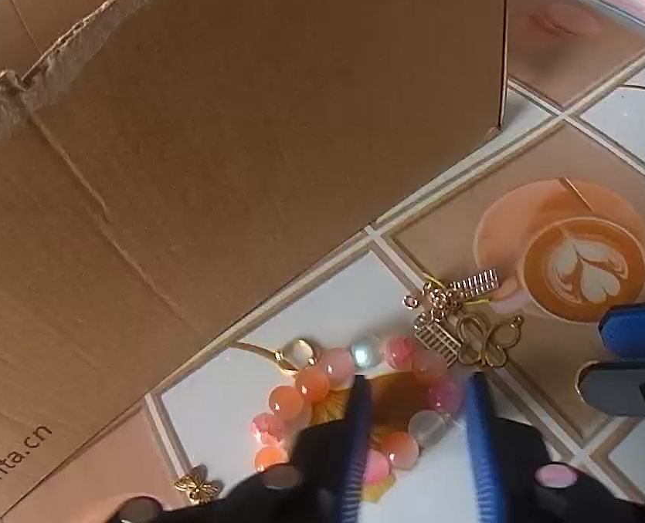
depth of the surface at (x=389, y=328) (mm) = 137
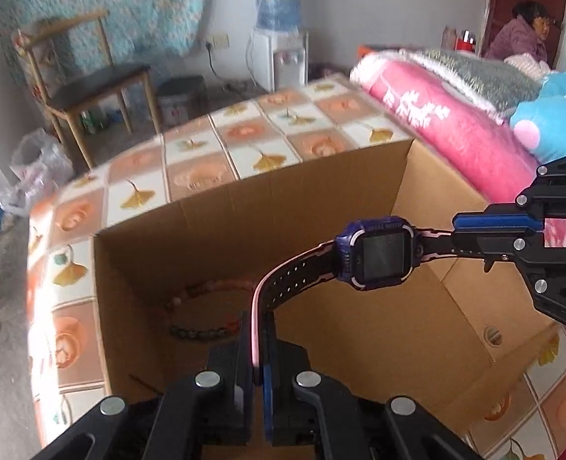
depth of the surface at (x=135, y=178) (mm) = 396
